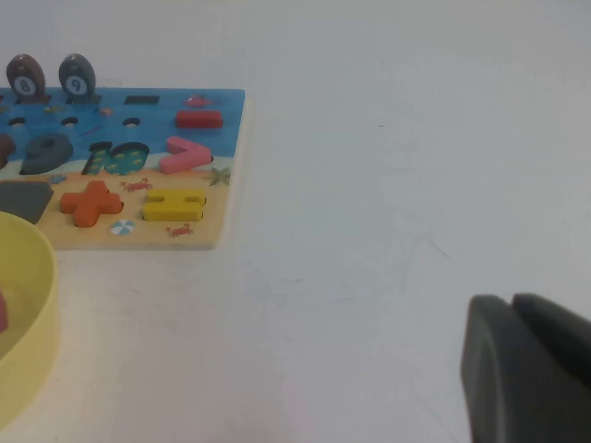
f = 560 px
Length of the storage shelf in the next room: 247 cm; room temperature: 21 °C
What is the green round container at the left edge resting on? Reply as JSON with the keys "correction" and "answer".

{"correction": "The round container is yellow, not green.", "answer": "a white surface"}

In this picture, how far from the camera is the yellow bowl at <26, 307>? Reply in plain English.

That's 27.7 cm.

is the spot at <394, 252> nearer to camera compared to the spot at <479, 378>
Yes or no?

No

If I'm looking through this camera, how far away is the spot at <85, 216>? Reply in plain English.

Somewhere near 32.4 cm.

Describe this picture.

A colourful puzzle board with shaped pieces lies on a white surface, with part of a yellow round container at the left edge and dark gripper fingers at the lower right.

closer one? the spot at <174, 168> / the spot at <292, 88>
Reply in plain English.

That would be the spot at <174, 168>.

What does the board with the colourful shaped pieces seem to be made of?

It seems to be made of wood.

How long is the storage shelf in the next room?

247 cm

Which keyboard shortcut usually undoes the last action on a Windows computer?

Ctrl+Z

